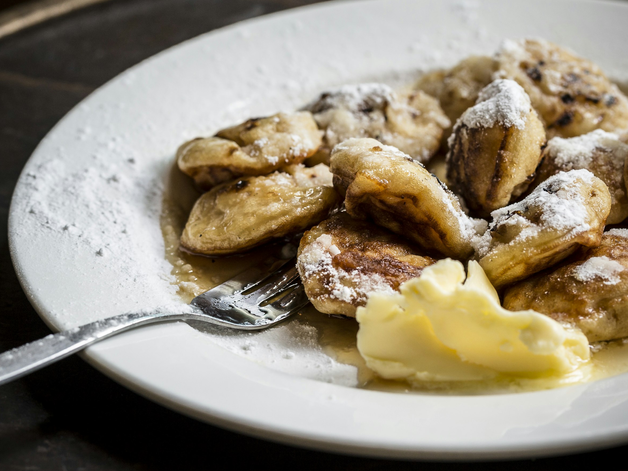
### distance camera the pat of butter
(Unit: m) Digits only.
0.348

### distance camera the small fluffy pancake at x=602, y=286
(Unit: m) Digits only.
0.363

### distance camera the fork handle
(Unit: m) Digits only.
0.331

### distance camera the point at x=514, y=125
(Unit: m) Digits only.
0.403

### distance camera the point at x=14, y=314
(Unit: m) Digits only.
0.391

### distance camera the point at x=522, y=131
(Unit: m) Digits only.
0.405

